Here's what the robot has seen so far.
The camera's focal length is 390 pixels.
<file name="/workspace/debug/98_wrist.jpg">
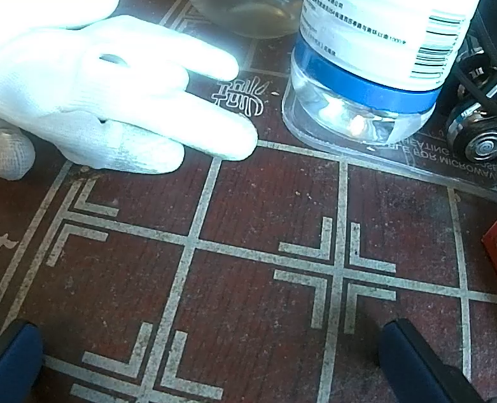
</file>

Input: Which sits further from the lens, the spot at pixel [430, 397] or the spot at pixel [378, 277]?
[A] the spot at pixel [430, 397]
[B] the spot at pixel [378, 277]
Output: B
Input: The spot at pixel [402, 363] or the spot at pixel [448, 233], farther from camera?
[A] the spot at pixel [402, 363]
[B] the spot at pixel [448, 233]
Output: B
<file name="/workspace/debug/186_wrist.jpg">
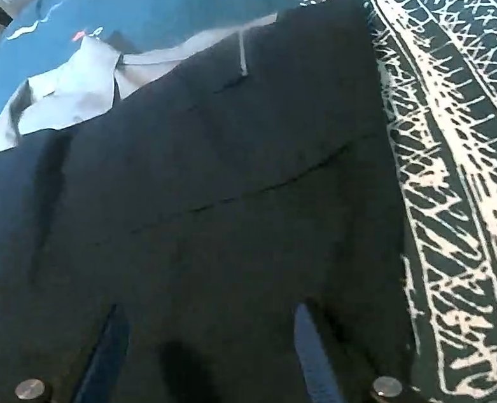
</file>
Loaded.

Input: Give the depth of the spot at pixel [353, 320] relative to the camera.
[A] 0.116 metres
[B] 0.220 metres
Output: A
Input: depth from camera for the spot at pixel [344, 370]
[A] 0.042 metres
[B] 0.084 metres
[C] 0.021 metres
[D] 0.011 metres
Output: B
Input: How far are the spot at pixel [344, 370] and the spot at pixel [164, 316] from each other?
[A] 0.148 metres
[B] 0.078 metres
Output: B
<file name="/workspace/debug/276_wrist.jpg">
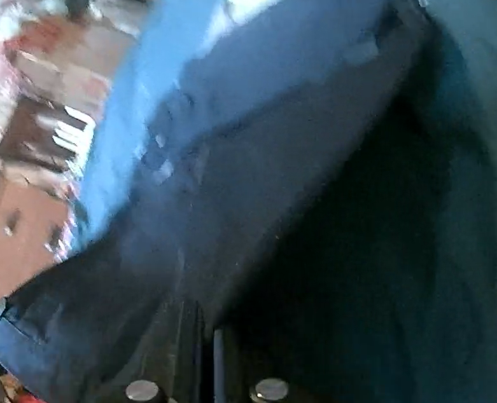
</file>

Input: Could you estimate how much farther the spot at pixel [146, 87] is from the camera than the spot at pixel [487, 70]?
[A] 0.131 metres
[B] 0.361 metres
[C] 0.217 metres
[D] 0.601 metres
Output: D
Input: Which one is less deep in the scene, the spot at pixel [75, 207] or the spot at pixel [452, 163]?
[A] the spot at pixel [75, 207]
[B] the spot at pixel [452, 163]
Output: B
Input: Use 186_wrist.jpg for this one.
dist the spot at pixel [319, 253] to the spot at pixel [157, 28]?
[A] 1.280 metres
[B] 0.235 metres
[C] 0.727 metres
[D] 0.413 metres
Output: B
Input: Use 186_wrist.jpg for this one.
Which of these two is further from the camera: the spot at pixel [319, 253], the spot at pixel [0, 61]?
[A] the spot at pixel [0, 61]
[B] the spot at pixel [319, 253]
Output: A
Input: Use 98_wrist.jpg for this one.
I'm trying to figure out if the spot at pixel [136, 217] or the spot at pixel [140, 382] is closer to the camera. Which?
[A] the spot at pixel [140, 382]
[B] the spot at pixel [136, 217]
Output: A
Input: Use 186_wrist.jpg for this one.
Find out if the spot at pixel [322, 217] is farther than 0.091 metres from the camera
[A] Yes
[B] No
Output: A
